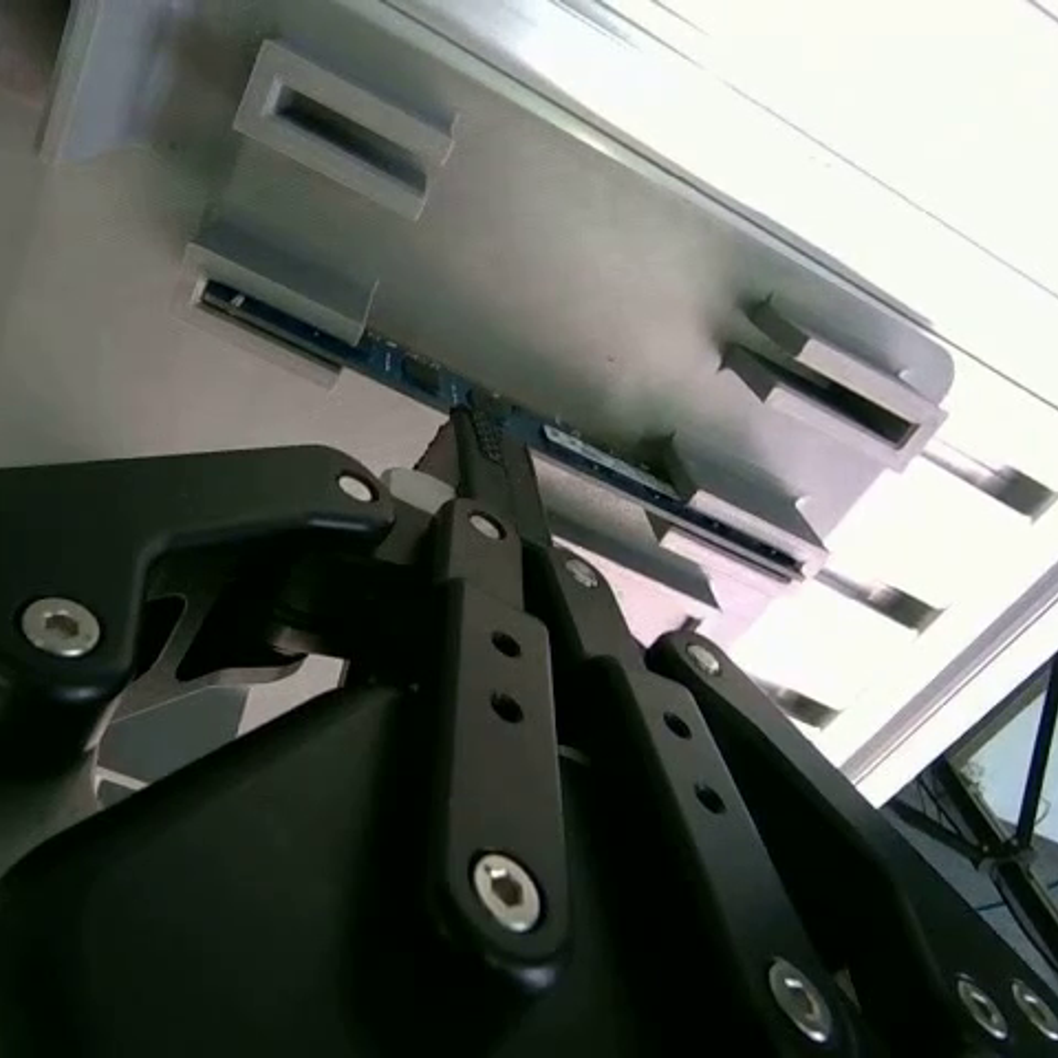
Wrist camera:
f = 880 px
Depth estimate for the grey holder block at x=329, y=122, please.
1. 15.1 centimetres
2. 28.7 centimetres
1.
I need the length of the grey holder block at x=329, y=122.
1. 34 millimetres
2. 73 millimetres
1.
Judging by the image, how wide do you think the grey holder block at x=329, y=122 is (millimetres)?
15 millimetres
